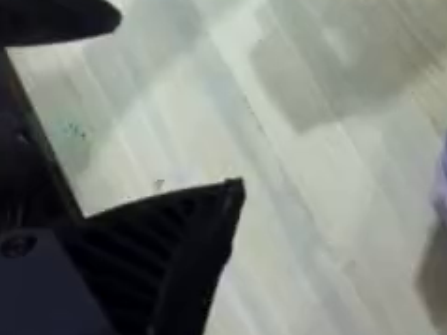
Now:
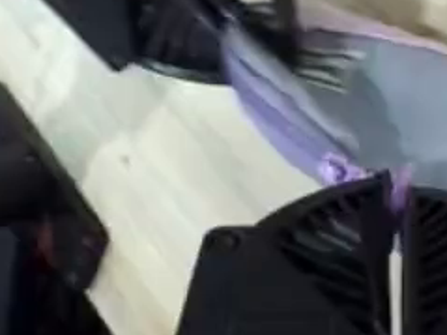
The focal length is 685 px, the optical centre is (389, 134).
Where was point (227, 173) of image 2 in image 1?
[300, 242]
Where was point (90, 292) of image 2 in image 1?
hidden
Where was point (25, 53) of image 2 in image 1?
hidden
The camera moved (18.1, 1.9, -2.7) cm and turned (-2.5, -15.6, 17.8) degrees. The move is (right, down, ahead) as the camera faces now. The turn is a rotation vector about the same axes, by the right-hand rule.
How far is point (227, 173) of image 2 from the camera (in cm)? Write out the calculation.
In image 1: (300, 242)
Lens distortion: small
Without the rotation = (300, 242) rotated by (2.5, 15.6, -17.8) degrees = (518, 206)
Parallax in x = 518 − 227 = 291 px
Pixels from centre = 518 − 389 = 129 px
Depth = (focal length × move right − pixels from centre × move ahead) ÷ parallax = (685 × 18.1 − 129 × (-2.7)) ÷ 291 = (12398.5 − (-348.3)) ÷ 291 = 12746.8 ÷ 291 = 43.8 cm
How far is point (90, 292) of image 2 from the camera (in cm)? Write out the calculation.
In image 1: hidden, so can't triangulate
Depth ≈ 55.6 cm
